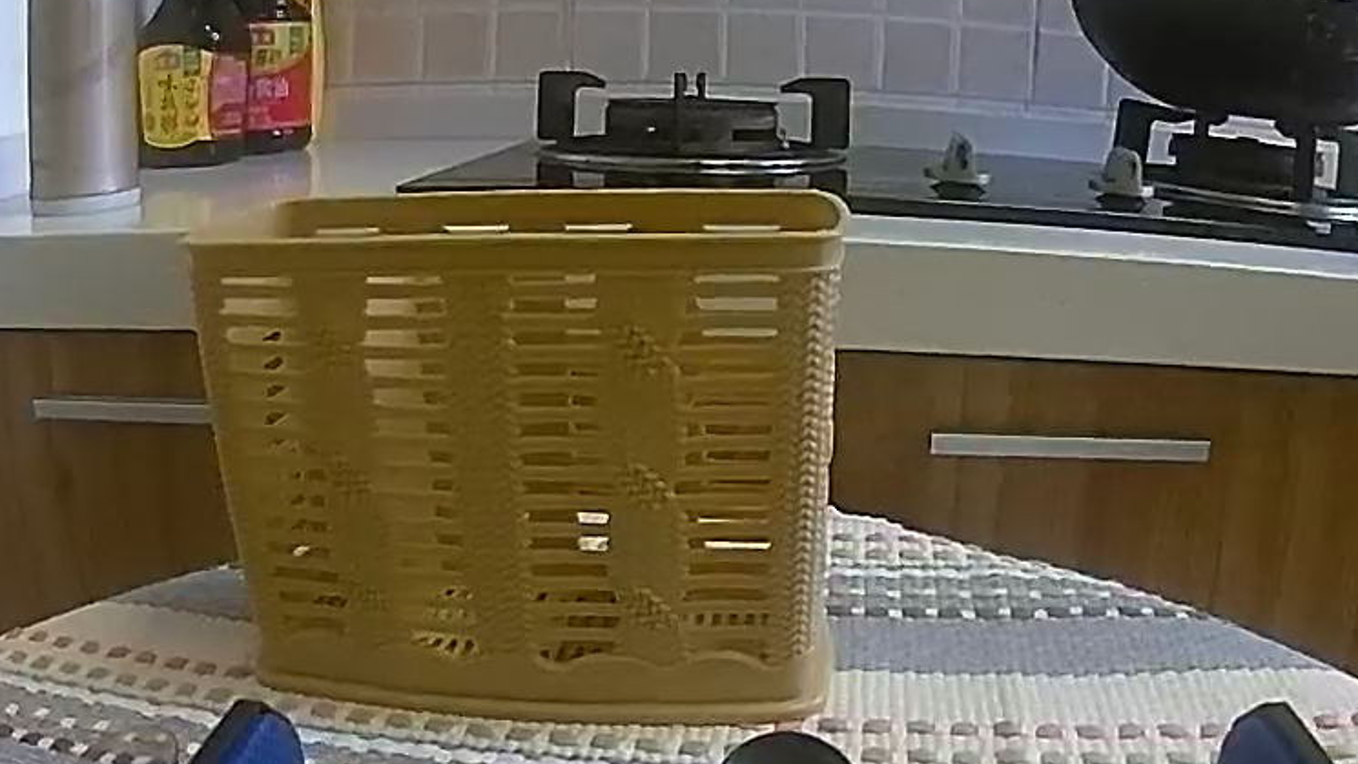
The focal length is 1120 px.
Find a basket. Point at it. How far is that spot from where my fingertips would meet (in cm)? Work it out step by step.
Where the fingertips would meet: at (778, 723), depth ≈ 12.9 cm
Basket: at (529, 453), depth ≈ 29.3 cm
Ahead = object depth - fingertip depth = 29.3 - 12.9 = 16.4 cm
Right of the fingertips ≈ -6.5 cm
Down from the fingertips ≈ -2.6 cm
Distance = sqrt(ahead^2 + right^2 + down^2) = sqrt(16.4^2 + (-6.5)^2 + (-2.6)^2) = 17.8 cm
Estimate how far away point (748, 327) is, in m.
0.28
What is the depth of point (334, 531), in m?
0.30
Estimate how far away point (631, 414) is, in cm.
28.7
